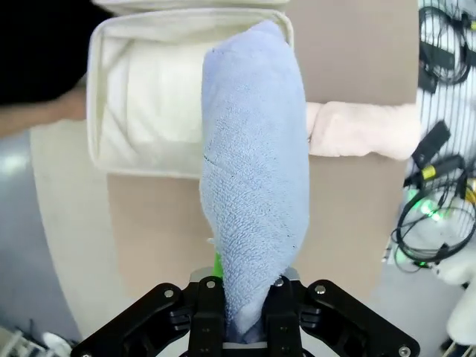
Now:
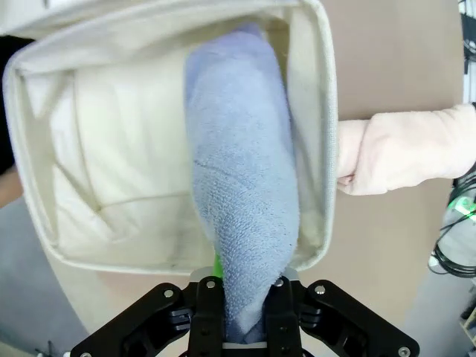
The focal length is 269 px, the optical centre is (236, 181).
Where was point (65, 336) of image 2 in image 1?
[46, 314]
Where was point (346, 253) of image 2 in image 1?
[311, 214]
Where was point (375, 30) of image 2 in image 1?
[342, 47]
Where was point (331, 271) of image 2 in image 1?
hidden
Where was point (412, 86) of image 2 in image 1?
[368, 89]
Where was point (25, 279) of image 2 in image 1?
[18, 250]
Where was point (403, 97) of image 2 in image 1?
[360, 96]
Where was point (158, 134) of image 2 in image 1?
[183, 98]
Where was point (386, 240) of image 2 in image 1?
[345, 209]
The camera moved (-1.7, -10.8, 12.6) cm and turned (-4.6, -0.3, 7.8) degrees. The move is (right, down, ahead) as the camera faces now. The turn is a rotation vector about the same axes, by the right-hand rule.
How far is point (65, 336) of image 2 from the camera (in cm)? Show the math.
In image 1: (46, 314)
Lens distortion: too large to triangulate
Depth by eye ≈ 179.6 cm
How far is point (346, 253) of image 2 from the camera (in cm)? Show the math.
In image 1: (311, 214)
Lens distortion: too large to triangulate
Depth by eye ≈ 37.8 cm
